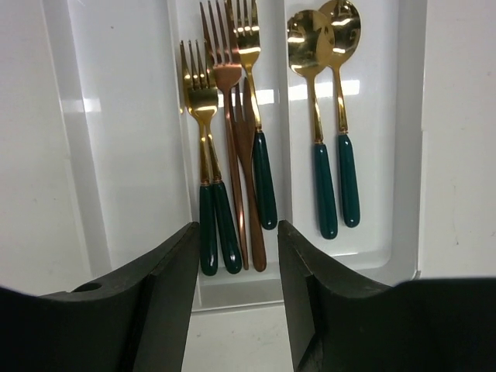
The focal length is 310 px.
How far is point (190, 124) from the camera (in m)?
0.249
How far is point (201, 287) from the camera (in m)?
0.278
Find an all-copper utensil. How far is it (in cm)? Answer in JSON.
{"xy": [245, 129], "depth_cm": 24.6}
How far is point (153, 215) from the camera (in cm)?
26.2
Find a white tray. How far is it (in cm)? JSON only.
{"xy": [116, 46], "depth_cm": 23.2}
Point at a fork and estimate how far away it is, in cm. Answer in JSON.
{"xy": [198, 84], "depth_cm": 23.5}
